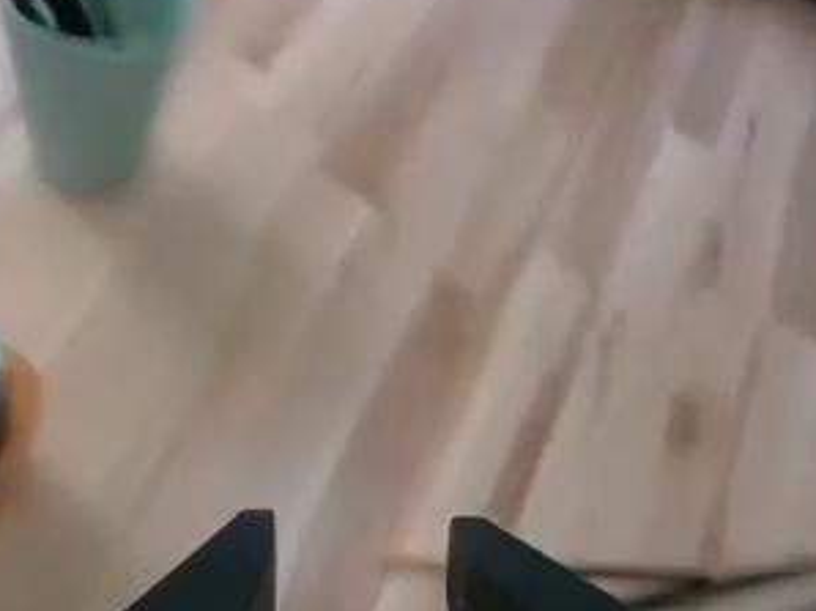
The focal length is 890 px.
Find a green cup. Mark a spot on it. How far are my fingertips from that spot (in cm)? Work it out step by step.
Where the fingertips would meet: at (367, 571), depth ≈ 11.0 cm
Green cup: at (94, 80), depth ≈ 35.6 cm
Ahead = object depth - fingertip depth = 35.6 - 11.0 = 24.6 cm
Right of the fingertips ≈ -8.7 cm
Down from the fingertips ≈ -15.4 cm
Total distance = √(ahead² + right² + down²) = √(24.6² + (-8.7)² + (-15.4)²) = 30.3 cm
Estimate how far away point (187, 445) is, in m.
0.392
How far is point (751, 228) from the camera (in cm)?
53.2
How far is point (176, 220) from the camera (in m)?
0.440
